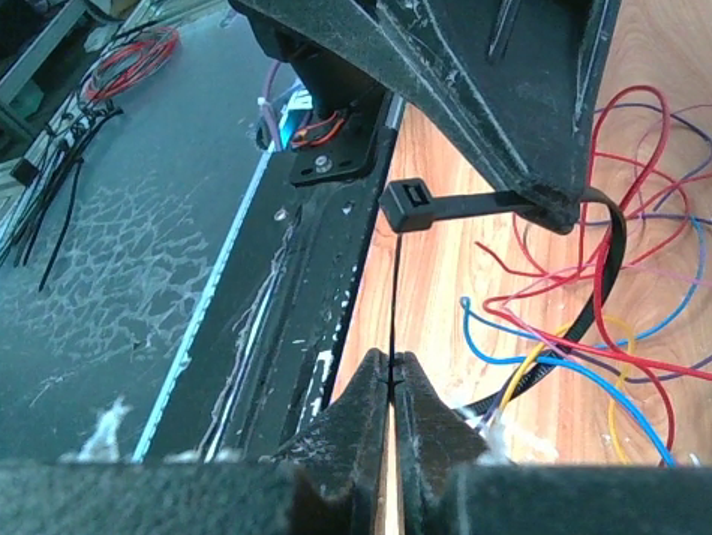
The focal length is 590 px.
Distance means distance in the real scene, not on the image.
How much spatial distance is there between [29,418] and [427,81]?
17.28 inches

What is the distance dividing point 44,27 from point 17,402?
389.9 cm

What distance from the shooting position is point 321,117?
0.50m

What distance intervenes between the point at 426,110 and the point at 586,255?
0.666ft

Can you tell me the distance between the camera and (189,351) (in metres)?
0.41

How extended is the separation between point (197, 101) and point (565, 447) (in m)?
0.55

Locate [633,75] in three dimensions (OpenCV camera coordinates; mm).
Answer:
(179, -124, 367)

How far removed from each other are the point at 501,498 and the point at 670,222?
30.2cm

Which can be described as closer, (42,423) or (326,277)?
(326,277)

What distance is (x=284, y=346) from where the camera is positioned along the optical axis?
1.208ft

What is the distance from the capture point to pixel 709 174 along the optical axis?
29.5cm

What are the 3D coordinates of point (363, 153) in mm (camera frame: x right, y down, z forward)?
(6, -85, 443)

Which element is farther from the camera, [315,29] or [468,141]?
[315,29]

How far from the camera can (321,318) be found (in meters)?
0.37

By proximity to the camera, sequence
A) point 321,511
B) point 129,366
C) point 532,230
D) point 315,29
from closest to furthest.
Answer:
point 321,511
point 315,29
point 532,230
point 129,366

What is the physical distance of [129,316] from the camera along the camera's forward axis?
0.47 metres

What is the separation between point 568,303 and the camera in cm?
28.9

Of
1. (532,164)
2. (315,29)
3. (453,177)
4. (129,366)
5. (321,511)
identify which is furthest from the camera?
(129,366)

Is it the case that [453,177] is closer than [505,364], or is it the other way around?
[505,364]

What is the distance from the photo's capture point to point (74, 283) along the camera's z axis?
538mm

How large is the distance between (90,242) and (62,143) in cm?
25.6

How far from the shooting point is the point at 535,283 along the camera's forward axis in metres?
0.31

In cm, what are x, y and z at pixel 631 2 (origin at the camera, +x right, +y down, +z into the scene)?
(20.0, -19.2, 41.2)
